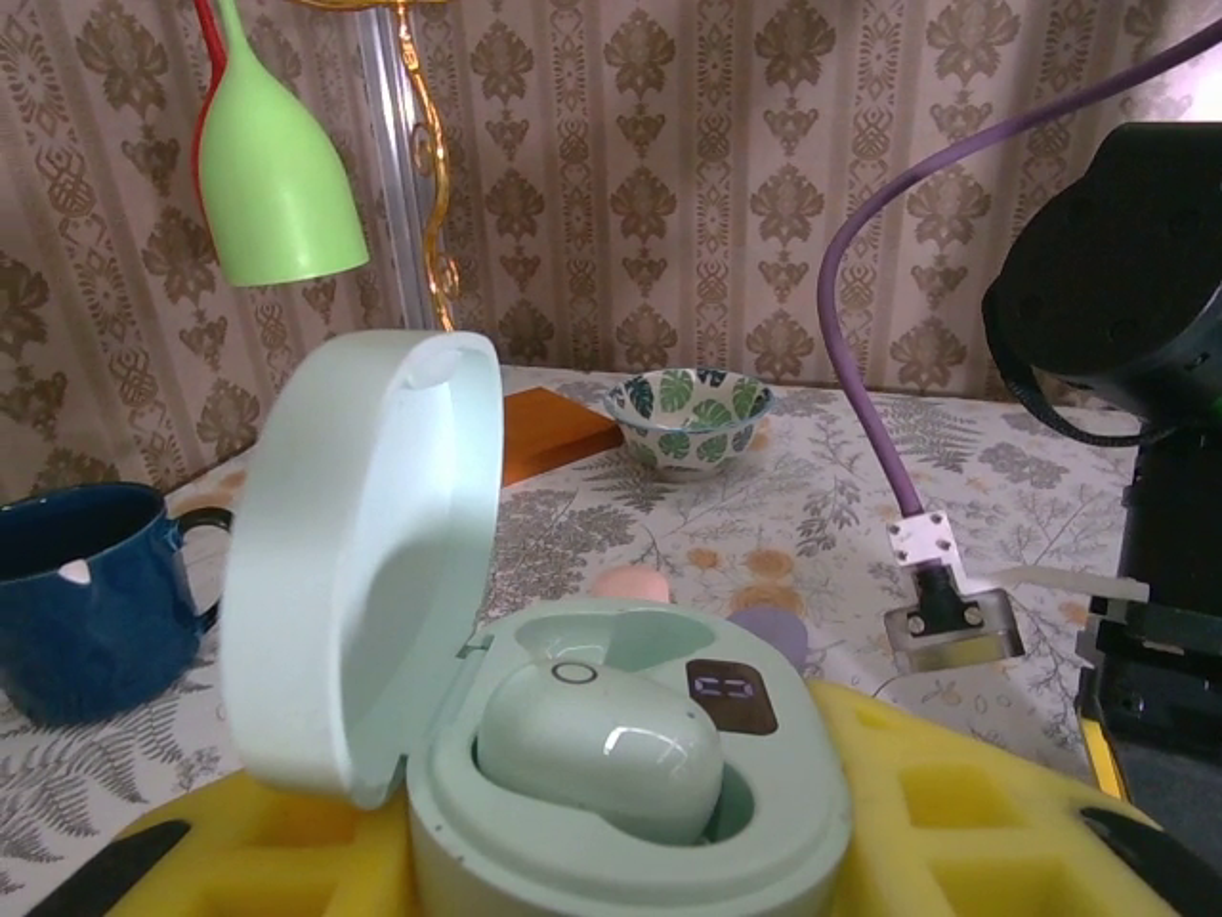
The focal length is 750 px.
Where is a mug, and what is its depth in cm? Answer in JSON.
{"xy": [104, 629], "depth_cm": 32.5}
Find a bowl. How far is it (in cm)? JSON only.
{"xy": [690, 405], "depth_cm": 59.1}
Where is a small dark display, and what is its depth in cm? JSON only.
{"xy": [732, 692], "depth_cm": 7.7}
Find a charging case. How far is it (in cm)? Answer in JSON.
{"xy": [363, 673], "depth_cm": 6.8}
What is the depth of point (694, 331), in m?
0.777
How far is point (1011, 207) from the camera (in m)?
0.636
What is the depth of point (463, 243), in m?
0.822
